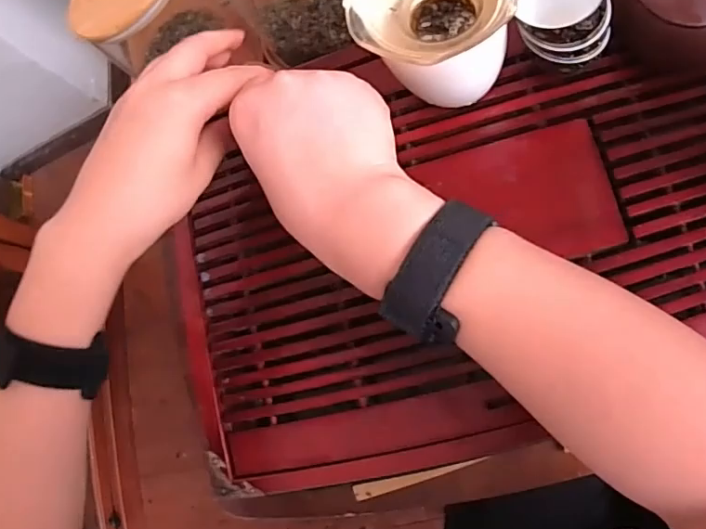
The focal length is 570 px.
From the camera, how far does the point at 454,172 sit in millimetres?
340

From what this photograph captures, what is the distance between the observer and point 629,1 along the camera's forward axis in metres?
0.289

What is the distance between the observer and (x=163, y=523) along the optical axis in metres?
1.130

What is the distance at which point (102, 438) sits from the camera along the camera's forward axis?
111.1 centimetres

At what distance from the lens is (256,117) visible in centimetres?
26.3

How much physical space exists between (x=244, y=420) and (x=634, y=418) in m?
0.245

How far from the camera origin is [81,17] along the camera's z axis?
372 mm

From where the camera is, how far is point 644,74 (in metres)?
0.303

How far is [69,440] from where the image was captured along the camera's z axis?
0.837 feet

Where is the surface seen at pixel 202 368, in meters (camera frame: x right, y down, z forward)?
(-0.098, 0.069, 0.361)

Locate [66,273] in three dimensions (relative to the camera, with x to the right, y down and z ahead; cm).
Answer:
(-13.6, 0.5, 24.7)

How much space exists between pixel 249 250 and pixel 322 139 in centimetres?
14.4

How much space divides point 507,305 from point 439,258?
0.109 feet

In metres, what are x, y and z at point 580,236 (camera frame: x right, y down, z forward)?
(0.130, -0.016, 0.308)

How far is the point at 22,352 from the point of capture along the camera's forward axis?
23.3cm

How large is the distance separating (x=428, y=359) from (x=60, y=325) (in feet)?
0.665
